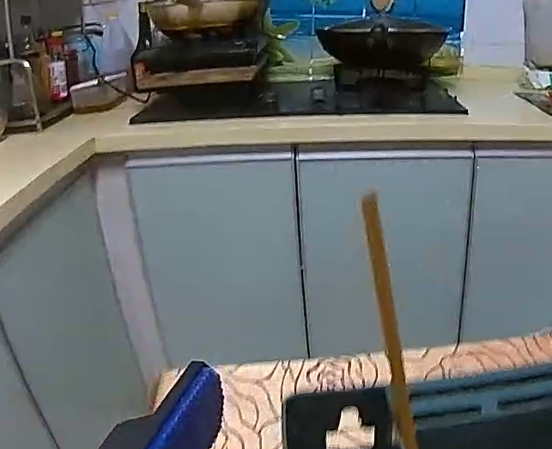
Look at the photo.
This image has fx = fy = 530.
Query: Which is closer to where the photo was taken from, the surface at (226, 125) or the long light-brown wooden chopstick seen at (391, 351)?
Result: The long light-brown wooden chopstick seen at (391, 351)
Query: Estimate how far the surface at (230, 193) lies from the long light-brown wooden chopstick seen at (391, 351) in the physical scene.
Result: 0.892 m
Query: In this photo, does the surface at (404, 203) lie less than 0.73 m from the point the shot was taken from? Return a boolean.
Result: False
